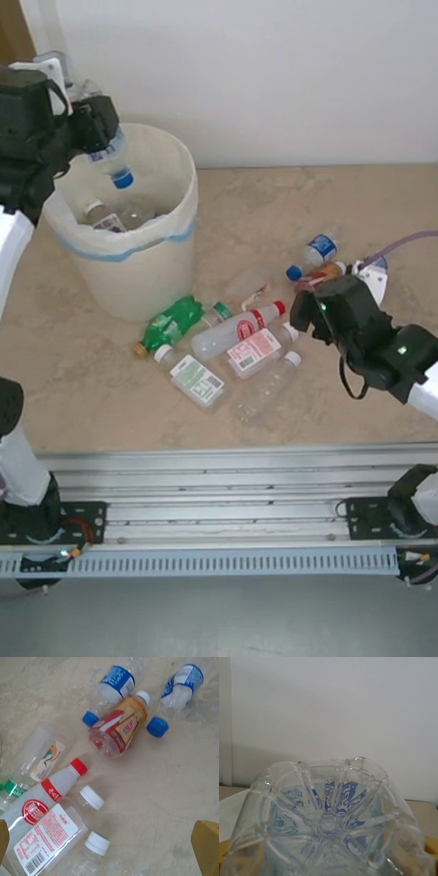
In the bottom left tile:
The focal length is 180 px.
Determine whether the gripper is lined up with the red cap @ column 78, row 767 to a tolerance of 30 millimetres. nope
Determine whether the gripper is lined up with the red-and-orange-labelled bottle @ column 120, row 728 to a tolerance of 10 millimetres. nope
Please tell me the depth of the red cap @ column 78, row 767 as seen from the camera. As far as I can tell, the red cap @ column 78, row 767 is 307 millimetres from the camera.
Which side would I find the red printed label @ column 55, row 829 on relative to my fingers, left or right? Relative to the end effector, the red printed label @ column 55, row 829 falls on the left.
After a 80 millimetres push forward along its pointing axis, is the end effector still shy of the red-and-orange-labelled bottle @ column 120, row 728? yep
Need the vertical delta between the gripper's pointing axis and the red printed label @ column 55, row 829 in gripper coordinates. Relative to where the jaws point in the wrist view, the red printed label @ column 55, row 829 is 128 millimetres down.
Report the distance the red printed label @ column 55, row 829 lies ahead of the fingertips along the gripper's heading. The forward distance from the fingertips along the approach axis to the red printed label @ column 55, row 829 is 119 millimetres.
